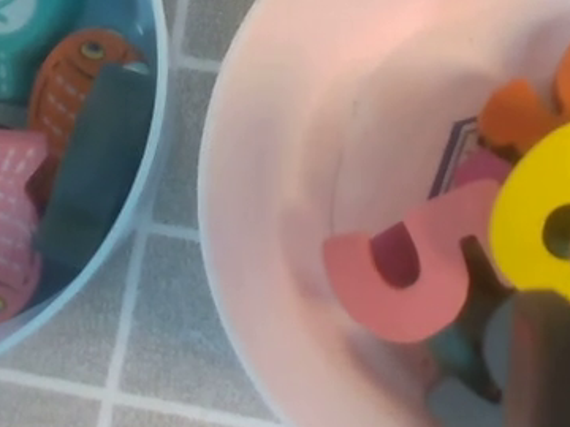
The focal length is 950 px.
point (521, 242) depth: 17.1 cm
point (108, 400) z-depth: 21.8 cm
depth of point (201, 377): 21.5 cm
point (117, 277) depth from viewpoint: 22.0 cm
